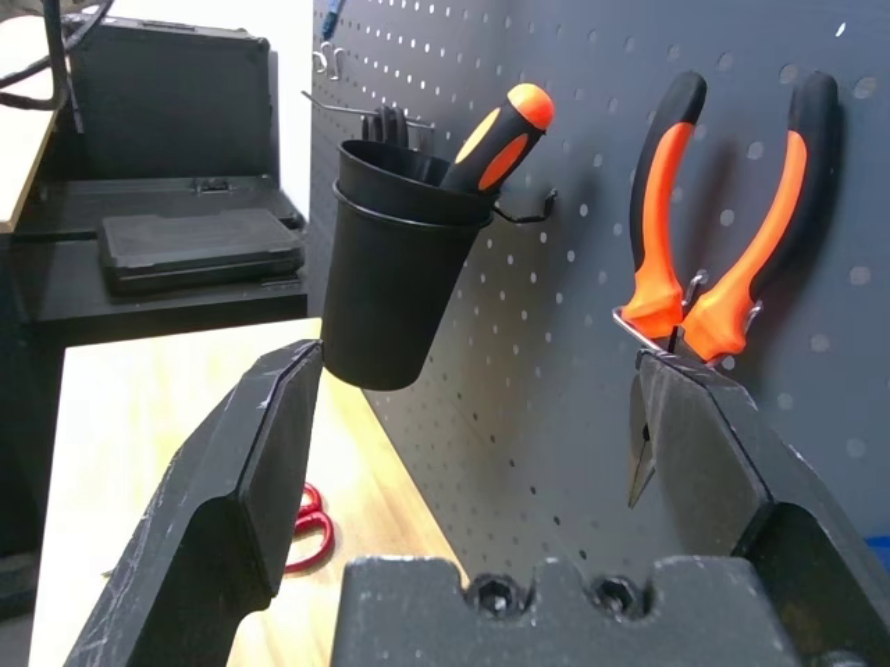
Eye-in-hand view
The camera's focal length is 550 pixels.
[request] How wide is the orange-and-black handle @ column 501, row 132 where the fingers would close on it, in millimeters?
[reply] 24 millimeters.
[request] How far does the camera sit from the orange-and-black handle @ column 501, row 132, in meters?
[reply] 0.231 meters.
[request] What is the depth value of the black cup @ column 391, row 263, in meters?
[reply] 0.262 meters.
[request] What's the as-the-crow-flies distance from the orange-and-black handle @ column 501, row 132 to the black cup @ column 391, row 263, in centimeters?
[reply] 7.7 centimeters.
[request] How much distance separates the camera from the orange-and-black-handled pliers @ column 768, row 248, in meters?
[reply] 0.175 meters.
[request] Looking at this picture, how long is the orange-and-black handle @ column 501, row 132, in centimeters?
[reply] 5.3 centimeters.
